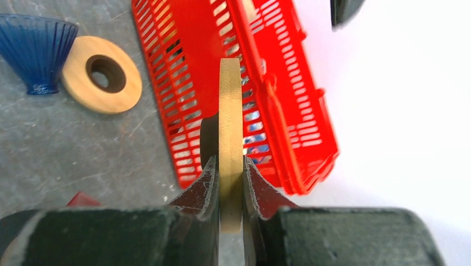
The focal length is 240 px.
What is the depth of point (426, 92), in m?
0.507
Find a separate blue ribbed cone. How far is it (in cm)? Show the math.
Position in the image: (36, 38)
Edges: (29, 94), (39, 17)
Span in pixels = √((39 − 29)² + (94 − 17)²) = 78 px
Physical span ≈ 8.8 cm
Distance = focal length × physical span / span in pixels = 240 × 8.8 / 78 = 27.1 cm
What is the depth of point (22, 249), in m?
0.031
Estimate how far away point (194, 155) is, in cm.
39.9
